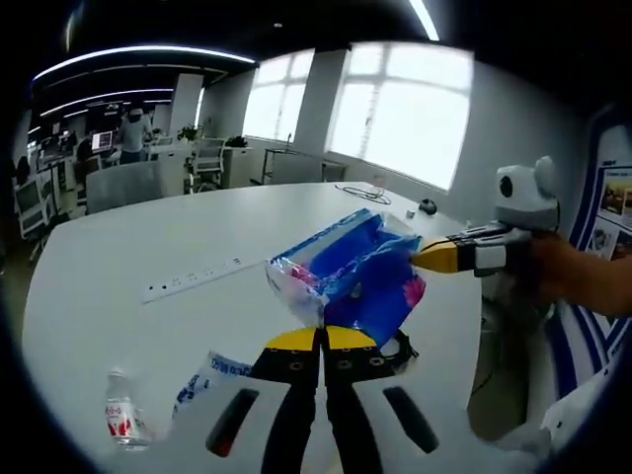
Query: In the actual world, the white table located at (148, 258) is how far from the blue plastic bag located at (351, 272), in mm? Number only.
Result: 524
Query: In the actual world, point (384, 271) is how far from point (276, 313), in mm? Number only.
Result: 282
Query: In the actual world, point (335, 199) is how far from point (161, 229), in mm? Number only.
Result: 891
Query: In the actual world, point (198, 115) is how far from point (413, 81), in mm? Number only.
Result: 6225
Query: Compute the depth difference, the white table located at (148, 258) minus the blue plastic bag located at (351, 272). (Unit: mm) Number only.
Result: 249
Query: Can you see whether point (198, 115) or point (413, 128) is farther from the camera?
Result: point (198, 115)
